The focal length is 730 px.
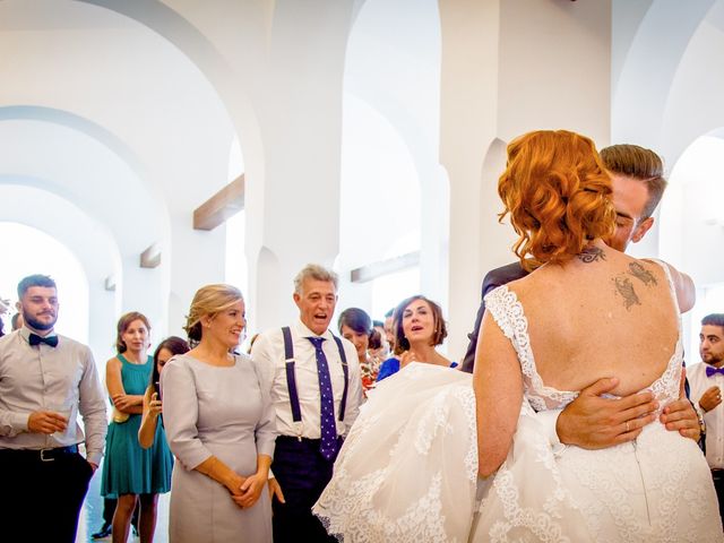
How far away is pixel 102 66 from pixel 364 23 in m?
2.86

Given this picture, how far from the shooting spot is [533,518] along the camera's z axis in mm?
1540

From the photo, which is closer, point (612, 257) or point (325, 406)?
point (612, 257)

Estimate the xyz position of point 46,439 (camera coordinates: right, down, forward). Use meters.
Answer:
(-1.60, 0.85, 3.71)

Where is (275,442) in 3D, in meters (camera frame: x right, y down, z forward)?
(-0.40, 0.79, 3.37)

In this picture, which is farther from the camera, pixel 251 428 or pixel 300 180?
pixel 300 180

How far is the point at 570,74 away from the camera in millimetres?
3713

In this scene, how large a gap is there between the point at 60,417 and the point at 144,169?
5.14m

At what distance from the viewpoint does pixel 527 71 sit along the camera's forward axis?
3611mm

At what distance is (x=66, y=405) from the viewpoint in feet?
12.7

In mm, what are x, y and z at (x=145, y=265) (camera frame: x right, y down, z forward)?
(-3442, -99, 11570)

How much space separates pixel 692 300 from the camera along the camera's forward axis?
2.01 metres

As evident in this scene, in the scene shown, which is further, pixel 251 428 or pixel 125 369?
pixel 125 369

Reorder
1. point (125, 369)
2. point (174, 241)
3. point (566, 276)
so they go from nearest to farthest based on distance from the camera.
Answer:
point (566, 276) → point (125, 369) → point (174, 241)

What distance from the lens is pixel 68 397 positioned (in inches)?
153

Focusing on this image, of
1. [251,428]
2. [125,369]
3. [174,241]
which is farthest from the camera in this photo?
[174,241]

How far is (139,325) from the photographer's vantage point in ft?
17.5

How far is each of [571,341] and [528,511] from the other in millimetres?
376

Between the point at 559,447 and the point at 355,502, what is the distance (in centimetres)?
48

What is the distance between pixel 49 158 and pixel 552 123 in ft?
29.2

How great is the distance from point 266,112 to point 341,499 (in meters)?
3.89

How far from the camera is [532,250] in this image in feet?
5.38

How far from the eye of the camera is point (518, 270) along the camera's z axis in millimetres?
1992
